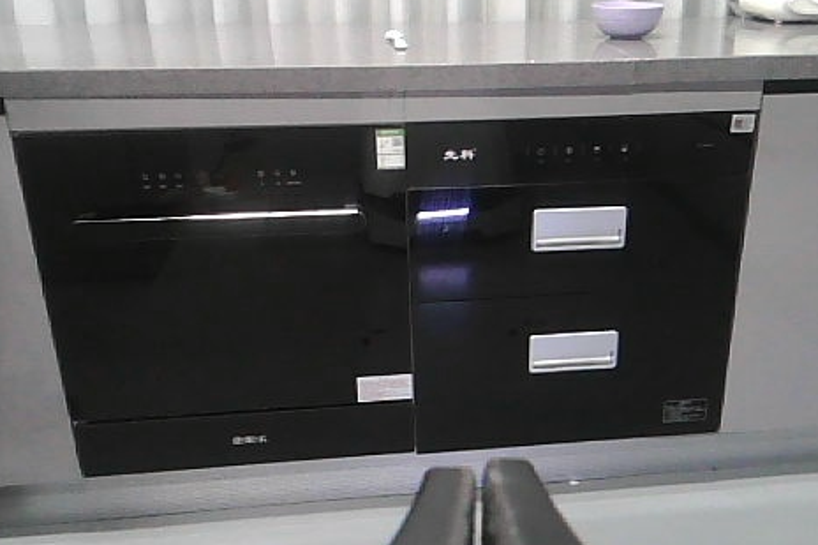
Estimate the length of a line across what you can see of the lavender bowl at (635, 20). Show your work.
True span ~ 11.2 cm
Endpoints: (596, 20), (660, 20)
Apparent span = 660 - 596 = 64 px
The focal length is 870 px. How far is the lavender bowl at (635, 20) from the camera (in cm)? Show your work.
Depth = focal length * true span / apparent span = 870 * 11.2 / 64 = 152.2 cm
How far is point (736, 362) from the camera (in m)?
1.625
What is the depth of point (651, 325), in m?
1.572
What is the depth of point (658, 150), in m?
1.438
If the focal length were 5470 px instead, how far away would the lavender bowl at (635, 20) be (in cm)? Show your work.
Depth = focal length * true span / apparent span = 5470 * 11.2 / 64 = 957.2 cm
